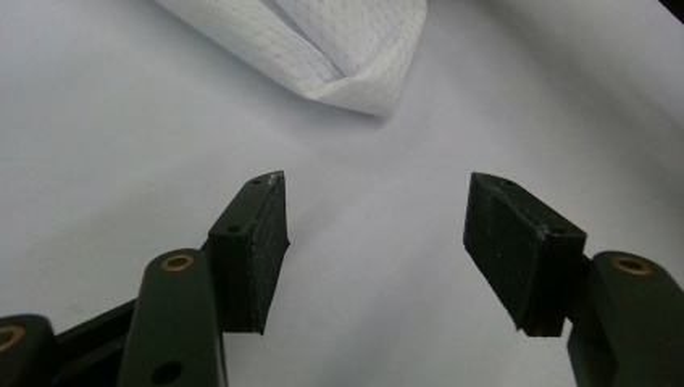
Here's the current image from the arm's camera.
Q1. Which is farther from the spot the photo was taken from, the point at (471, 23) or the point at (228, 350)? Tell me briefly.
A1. That would be the point at (471, 23).

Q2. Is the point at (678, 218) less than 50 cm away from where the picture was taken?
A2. Yes

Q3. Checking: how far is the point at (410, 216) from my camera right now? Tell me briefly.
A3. The camera is 16.9 cm from the point at (410, 216).

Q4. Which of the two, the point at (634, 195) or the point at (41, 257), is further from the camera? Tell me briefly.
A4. My answer is the point at (634, 195).

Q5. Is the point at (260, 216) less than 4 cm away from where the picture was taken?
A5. No

